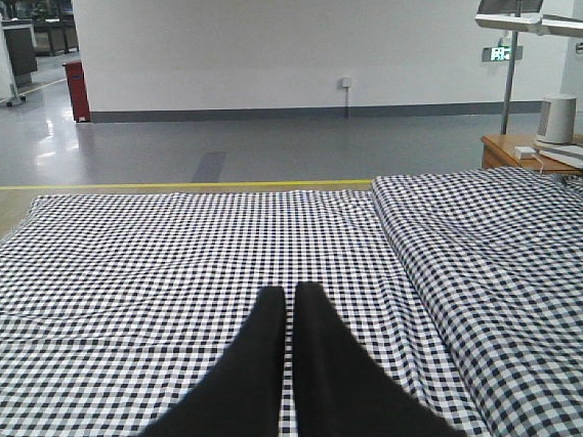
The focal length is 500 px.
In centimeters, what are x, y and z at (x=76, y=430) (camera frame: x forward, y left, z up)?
(69.7, 28.7, -28.2)

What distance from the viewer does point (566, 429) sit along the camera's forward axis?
58.2 centimetres

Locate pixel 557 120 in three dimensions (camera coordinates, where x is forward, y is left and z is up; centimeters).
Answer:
(182.8, -95.6, 35.4)

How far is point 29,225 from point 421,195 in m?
1.023

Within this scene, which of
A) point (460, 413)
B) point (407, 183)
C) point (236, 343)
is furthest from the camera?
point (407, 183)

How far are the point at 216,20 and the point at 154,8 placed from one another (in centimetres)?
53.2

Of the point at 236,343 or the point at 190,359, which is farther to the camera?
the point at 190,359

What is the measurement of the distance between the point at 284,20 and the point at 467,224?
3588 mm

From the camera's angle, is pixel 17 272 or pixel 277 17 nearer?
pixel 17 272

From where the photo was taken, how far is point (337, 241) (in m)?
1.204

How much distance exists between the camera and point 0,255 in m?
1.192

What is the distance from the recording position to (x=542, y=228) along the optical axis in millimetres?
1058

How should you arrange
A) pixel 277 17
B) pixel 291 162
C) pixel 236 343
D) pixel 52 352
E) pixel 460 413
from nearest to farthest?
1. pixel 236 343
2. pixel 460 413
3. pixel 52 352
4. pixel 291 162
5. pixel 277 17

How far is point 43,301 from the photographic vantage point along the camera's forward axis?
1.000 m

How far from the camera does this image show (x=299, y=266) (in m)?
1.098

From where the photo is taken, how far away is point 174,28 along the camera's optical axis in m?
4.293

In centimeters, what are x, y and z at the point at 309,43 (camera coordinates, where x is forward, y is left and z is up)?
(433.9, -15.9, 151.9)

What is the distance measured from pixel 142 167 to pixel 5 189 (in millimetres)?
824

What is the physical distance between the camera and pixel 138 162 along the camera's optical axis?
140.37 inches

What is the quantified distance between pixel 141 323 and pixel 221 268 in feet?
0.745

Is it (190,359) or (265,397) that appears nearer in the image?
(265,397)

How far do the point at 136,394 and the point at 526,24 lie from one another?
1433 mm

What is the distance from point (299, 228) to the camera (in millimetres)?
1272
